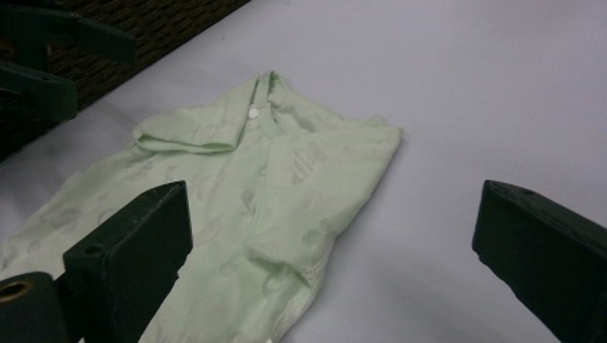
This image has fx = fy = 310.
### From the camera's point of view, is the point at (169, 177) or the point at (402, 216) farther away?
The point at (169, 177), it's more distant.

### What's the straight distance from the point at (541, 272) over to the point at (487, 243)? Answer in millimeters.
17mm

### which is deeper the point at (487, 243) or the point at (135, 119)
The point at (135, 119), it's more distant.

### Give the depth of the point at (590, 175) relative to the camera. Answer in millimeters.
It's roughly 155mm from the lens.

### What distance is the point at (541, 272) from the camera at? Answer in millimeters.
That's 70mm.

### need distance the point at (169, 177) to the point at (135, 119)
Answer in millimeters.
That's roughly 108mm.

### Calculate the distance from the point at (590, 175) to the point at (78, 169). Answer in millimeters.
I'd say 348mm.

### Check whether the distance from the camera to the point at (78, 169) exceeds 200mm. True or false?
True

